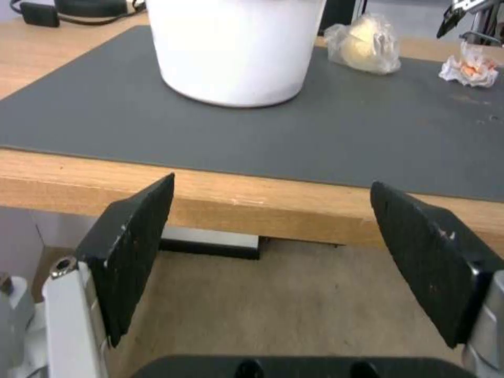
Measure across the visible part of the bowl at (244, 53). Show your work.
True size ≈ 17.4 cm
Edge pixels: (156, 53), (311, 53)
Size in pixels = 311 - 156 = 155 px
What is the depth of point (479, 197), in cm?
20.6
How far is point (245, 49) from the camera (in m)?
0.237
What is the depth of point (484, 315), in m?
0.073
